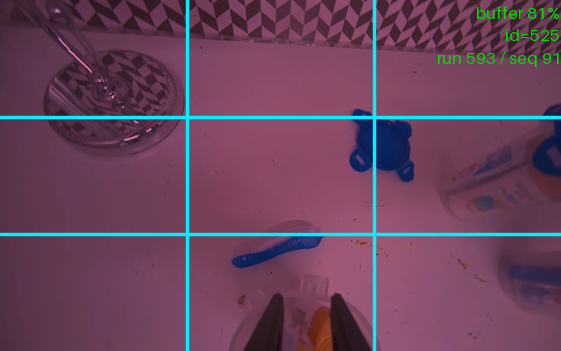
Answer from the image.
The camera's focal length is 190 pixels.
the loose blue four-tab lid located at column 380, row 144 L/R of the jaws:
Right.
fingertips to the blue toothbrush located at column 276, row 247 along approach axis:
113 mm.
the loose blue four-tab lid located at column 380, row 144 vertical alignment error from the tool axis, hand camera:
8 mm up.
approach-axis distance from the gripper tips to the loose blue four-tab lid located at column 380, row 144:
236 mm.
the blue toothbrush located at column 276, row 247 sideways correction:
25 mm left.
